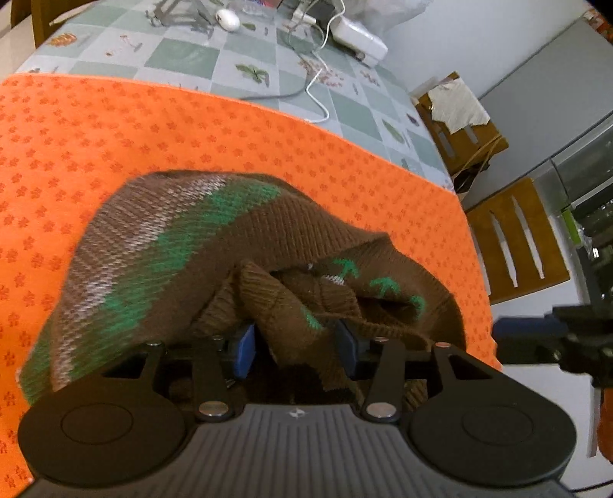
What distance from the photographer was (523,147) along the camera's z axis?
2.818 feet

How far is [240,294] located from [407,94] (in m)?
0.771

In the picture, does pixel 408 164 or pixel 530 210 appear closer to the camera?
pixel 408 164

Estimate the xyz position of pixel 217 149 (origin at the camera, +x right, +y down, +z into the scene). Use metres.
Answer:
(-0.083, -0.108, 0.265)

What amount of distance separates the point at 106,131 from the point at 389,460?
30.2 centimetres

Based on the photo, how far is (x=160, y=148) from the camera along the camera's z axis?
0.229m

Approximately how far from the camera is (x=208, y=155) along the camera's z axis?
0.256 meters

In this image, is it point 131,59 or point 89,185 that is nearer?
point 89,185

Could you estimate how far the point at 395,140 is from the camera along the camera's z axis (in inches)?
18.58

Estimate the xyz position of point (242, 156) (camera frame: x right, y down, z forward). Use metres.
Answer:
(-0.058, -0.102, 0.274)

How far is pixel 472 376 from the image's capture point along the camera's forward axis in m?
0.070

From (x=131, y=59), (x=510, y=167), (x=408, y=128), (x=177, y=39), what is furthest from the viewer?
(x=510, y=167)

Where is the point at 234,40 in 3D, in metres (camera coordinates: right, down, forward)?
(-0.110, -0.366, 0.373)

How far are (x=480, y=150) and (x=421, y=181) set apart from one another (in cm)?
60.5

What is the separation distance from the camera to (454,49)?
2.678 ft

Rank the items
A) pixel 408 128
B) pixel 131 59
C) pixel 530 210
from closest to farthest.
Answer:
pixel 131 59
pixel 408 128
pixel 530 210

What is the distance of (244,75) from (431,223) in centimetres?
35.6

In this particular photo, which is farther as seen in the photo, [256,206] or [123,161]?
[123,161]

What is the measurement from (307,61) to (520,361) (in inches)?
21.85

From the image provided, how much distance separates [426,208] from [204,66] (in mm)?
395

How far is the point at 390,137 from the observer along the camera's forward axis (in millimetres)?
469

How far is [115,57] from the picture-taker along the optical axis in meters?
0.243

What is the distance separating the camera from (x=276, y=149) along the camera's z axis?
11.90 inches
